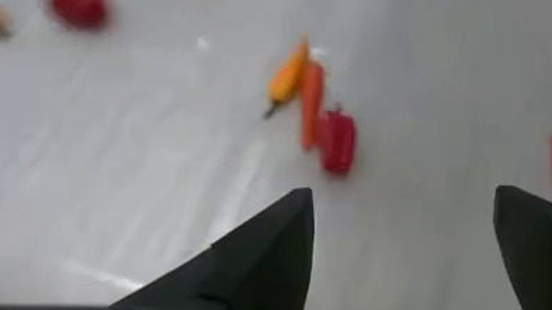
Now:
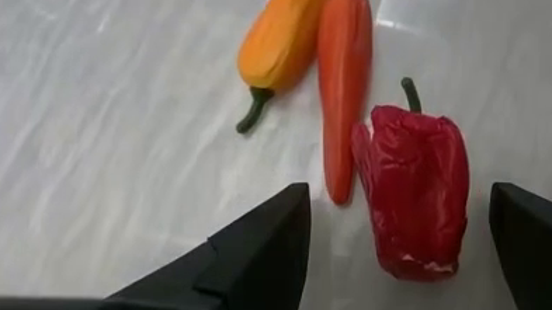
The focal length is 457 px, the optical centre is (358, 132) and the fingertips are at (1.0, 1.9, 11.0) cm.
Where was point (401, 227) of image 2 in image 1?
[332, 154]
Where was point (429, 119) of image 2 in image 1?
[343, 115]
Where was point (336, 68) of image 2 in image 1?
[308, 97]
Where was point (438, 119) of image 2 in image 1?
[347, 116]
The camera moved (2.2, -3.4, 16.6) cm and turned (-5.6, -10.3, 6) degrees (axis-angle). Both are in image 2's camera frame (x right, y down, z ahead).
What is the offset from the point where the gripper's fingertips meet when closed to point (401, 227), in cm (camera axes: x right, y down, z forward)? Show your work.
In image 1: (332, 154)
Lens distortion: small
Corrected for the turn = (332, 154) rotated by (5.6, 10.3, -6) degrees = (414, 108)
Parallax in y = 108 - 227 = -119 px
Pixels from centre = 108 - 132 = -24 px
Depth = (focal length · move down - pixels from centre · move ahead) / parallax = (457 · (-3.4) - (-24) · 16.6) / (-119) = (-1553.8 - (-398.4)) / (-119) = -1155.4 / (-119) = 9.7 cm
Right of the camera = (x - centre x) · depth / focal length = (401 - 358) · 9.7 / 457 = 0.9 cm
Down from the camera = (y - centre y) · depth / focal length = (227 - 132) · 9.7 / 457 = 2.0 cm
Offset = (right, down, depth) - fingertips = (0.9, 2.0, 9.7) - (1.0, 1.9, 11.0) = (-0.1, 0.1, -1.3) cm
Between the fingers? yes
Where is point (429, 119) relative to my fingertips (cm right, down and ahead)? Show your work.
In image 1: (343, 115)
Lens distortion: small
Corrected for the turn = (343, 115) rotated by (5.6, 10.3, -6) degrees = (422, 67)
Parallax in y = 67 - 119 = -52 px
Pixels from centre = 67 - 132 = -65 px
Depth = (focal length · move down - pixels from centre · move ahead) / parallax = (457 · (-3.4) - (-65) · 16.6) / (-52) = (-1553.8 - (-1079)) / (-52) = -474.8 / (-52) = 9.1 cm
Right of the camera = (x - centre x) · depth / focal length = (429 - 358) · 9.1 / 457 = 1.4 cm
Down from the camera = (y - centre y) · depth / focal length = (119 - 132) · 9.1 / 457 = -0.3 cm
Offset = (right, down, depth) - fingertips = (1.4, -0.3, 9.1) - (1.0, 1.9, 11.0) = (0.4, -2.2, -1.9) cm
Between the fingers? no
